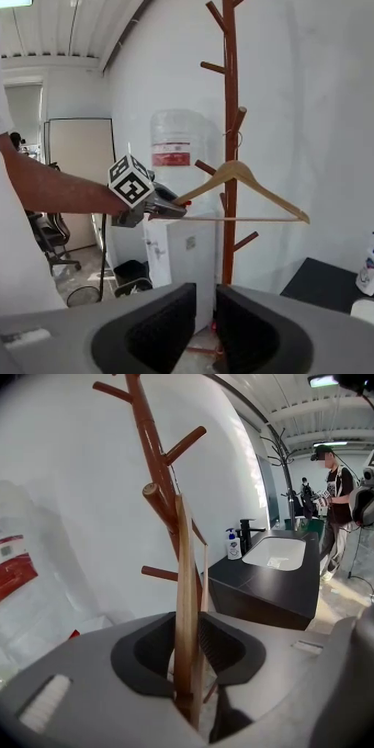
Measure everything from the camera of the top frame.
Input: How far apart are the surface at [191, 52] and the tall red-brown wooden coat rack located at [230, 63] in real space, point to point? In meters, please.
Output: 0.677
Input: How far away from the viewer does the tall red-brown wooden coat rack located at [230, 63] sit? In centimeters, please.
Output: 35.5
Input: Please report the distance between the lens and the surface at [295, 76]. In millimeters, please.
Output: 432
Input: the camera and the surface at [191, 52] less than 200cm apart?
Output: yes
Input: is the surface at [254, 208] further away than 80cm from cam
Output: no
